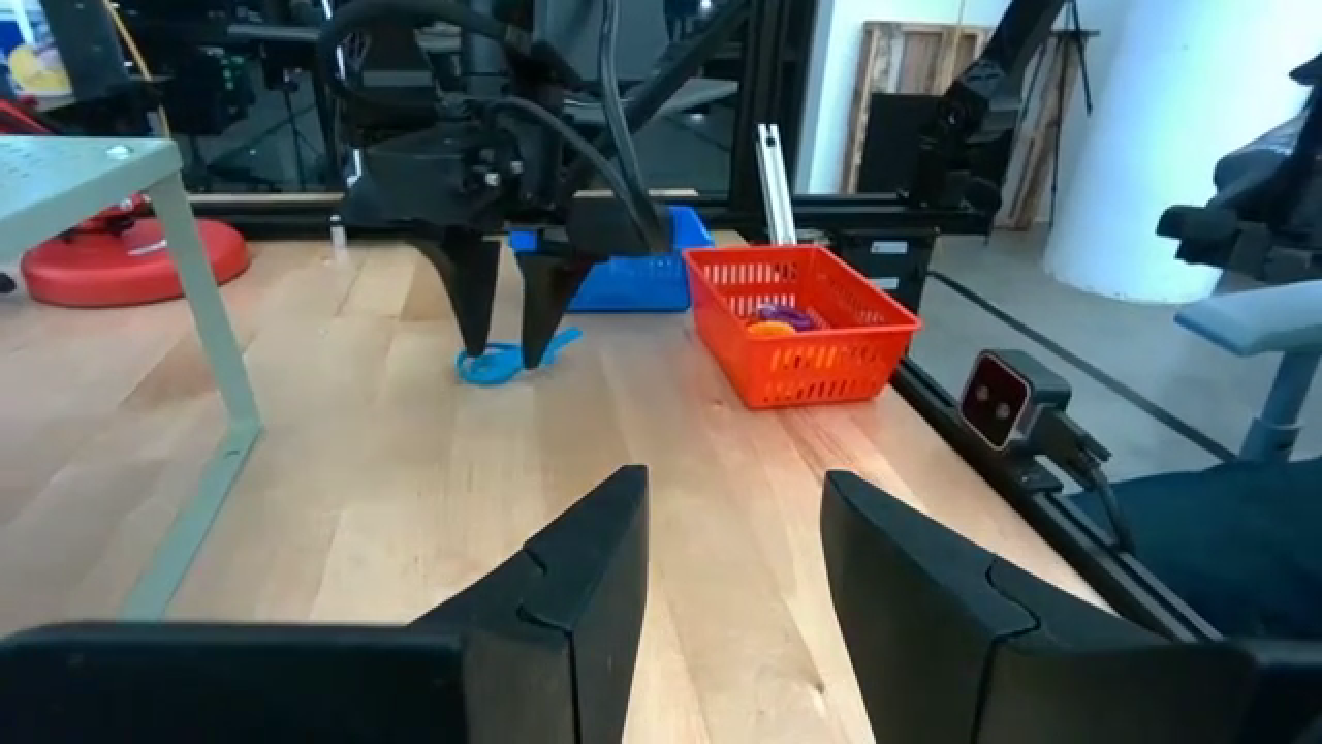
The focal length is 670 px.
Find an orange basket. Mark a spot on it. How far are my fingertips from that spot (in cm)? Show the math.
Where the fingertips would meet: at (729, 495), depth ≈ 11.0 cm
Orange basket: at (823, 364), depth ≈ 39.5 cm
Forward = object depth - fingertip depth = 39.5 - 11.0 = 28.5 cm
Right of the fingertips ≈ 8.2 cm
Down from the fingertips ≈ -2.7 cm
Total distance = sqrt(forward^2 + right^2 + down^2) = sqrt(28.5^2 + 8.2^2 + (-2.7)^2) = 29.8 cm
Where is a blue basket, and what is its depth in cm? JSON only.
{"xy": [631, 286], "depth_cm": 51.4}
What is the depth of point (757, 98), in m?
0.668
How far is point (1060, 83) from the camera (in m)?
3.311
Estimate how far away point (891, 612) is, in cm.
7.9
